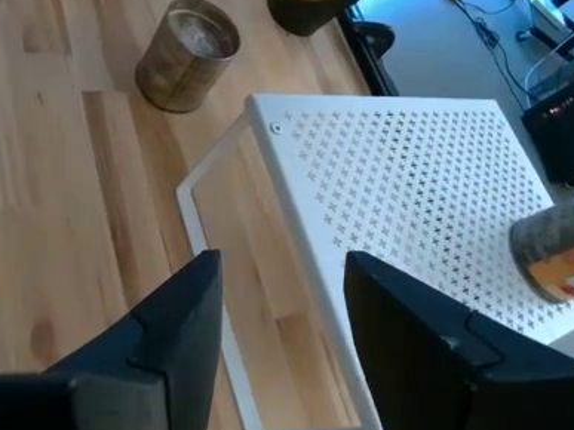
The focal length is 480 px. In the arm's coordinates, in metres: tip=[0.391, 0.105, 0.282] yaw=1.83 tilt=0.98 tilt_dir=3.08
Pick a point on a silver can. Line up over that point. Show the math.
Silver can: at (196, 42)
Where the gripper would land: (87, 407)
Offset right in the image ≈ 0.036 m
Offset up in the image ≈ 0.308 m
Image right, in the arm's axes = (cos(yaw), sin(yaw)) = (cos(1.83), sin(1.83)) = (-0.256, 0.967)
Image up, in the arm's axes = (-sin(yaw), cos(yaw)) = (-0.967, -0.256)
Move = offset right × image right + offset up × image up = 0.036 × (-0.256, 0.967) + 0.308 × (-0.967, -0.256) = (-0.307, -0.044) m
New position = tip + move = (0.391, 0.105) + (-0.307, -0.044) = (0.084, 0.061) m
Distance to move = √((-0.307)² + (-0.044)²) = 0.310 m
Already lined up (within 0.02 m)? 0.310 ≥ 0.02, so no
